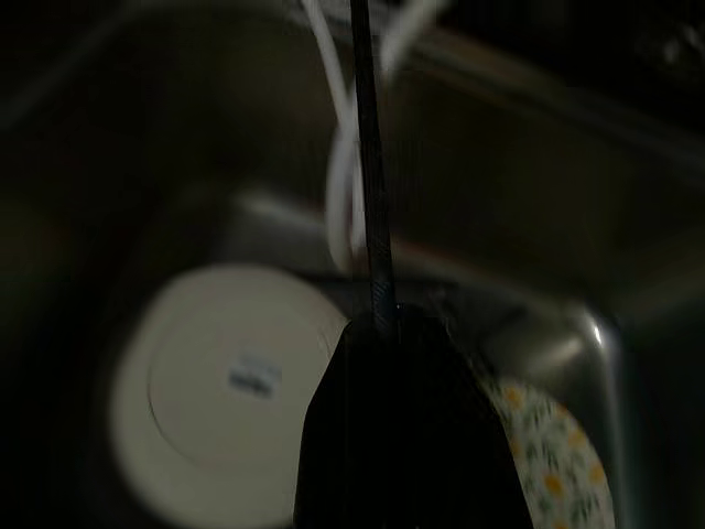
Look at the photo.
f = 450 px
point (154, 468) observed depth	0.276 meters
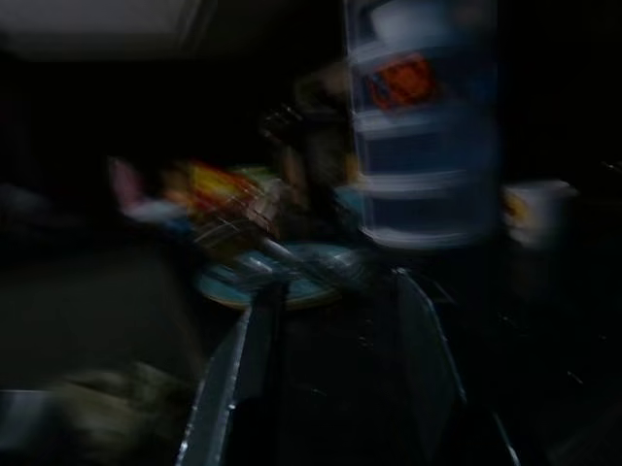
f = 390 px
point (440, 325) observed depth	0.081 meters
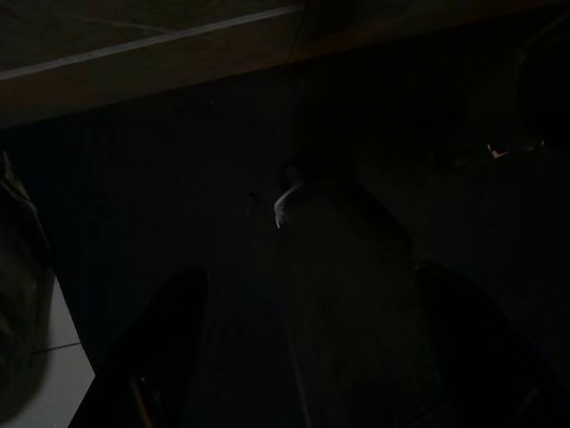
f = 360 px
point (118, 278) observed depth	0.663 meters
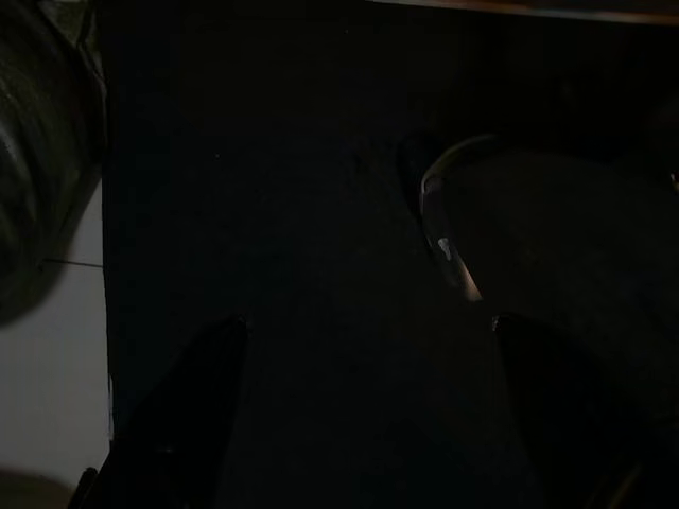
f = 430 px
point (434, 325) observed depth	0.685 meters
